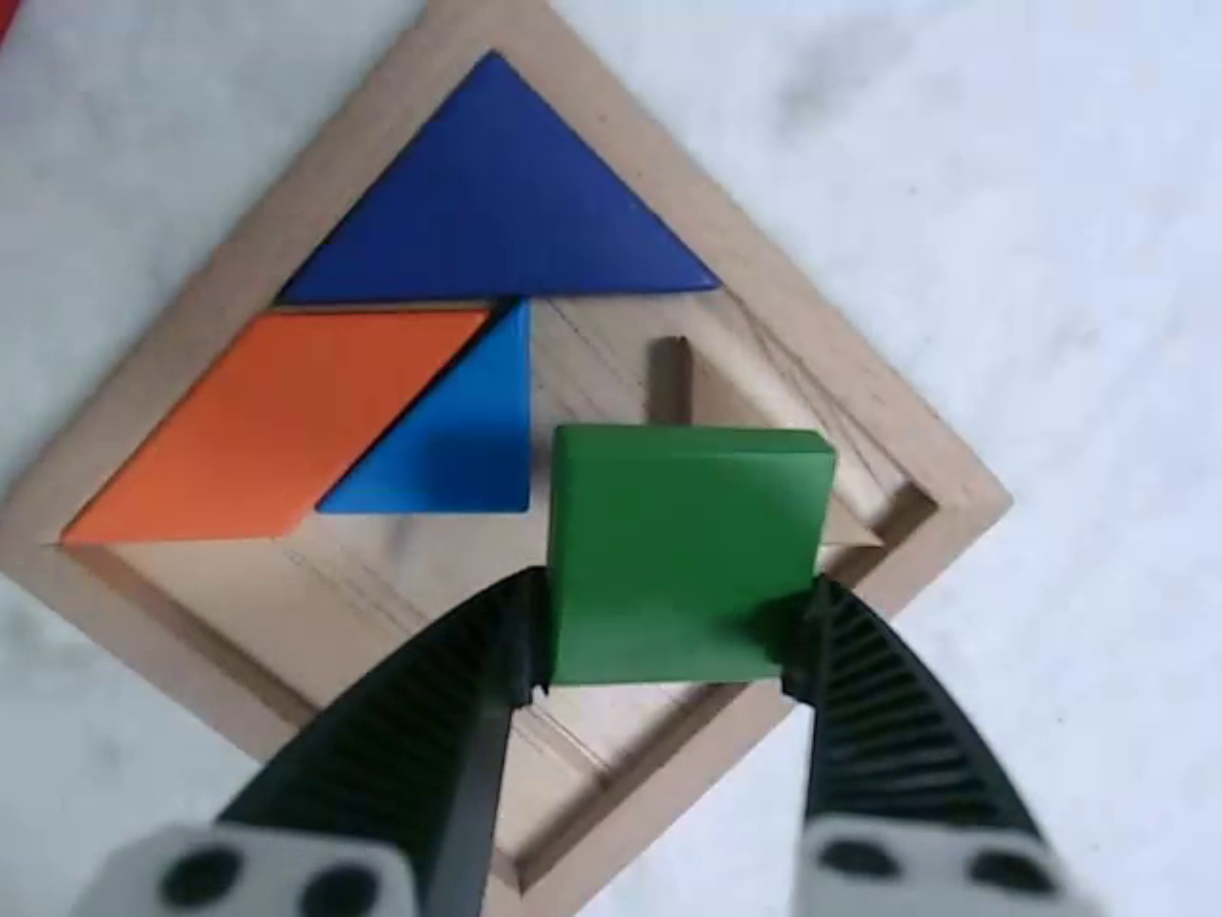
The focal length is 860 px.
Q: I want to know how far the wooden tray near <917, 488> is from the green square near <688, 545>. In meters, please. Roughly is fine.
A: 0.06 m
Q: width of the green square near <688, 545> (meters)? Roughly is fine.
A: 0.04 m
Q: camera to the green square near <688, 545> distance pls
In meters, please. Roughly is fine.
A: 0.12 m
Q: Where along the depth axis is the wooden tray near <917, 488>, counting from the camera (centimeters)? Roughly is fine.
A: 15 cm
